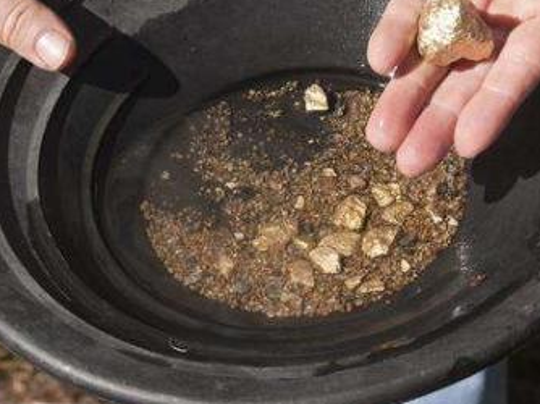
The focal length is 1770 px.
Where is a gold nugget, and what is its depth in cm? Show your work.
Position in the image: (451, 31)
Endpoints: (421, 13), (490, 52)
Span in pixels = √((490 - 421)² + (52 - 13)²) = 79 px
True span ≈ 3.6 cm
Depth = focal length · true span / span in pixels = 1770 · 3.6 / 79 = 80.7 cm
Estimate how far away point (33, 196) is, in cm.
80.7
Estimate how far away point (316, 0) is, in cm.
88.2
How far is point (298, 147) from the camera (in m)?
0.854
